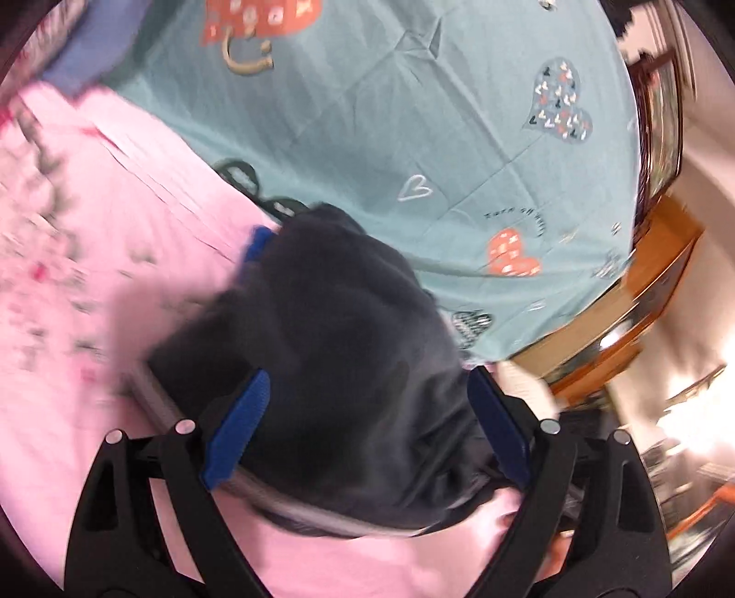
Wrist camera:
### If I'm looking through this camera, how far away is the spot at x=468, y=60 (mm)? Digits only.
238

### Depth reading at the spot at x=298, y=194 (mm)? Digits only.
351

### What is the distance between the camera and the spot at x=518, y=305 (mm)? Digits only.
652

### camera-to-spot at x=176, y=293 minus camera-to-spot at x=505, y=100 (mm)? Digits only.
-82

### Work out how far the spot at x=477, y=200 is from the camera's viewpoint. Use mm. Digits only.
404

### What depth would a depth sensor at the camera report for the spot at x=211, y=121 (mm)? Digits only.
264

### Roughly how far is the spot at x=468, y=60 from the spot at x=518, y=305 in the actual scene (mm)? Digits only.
584

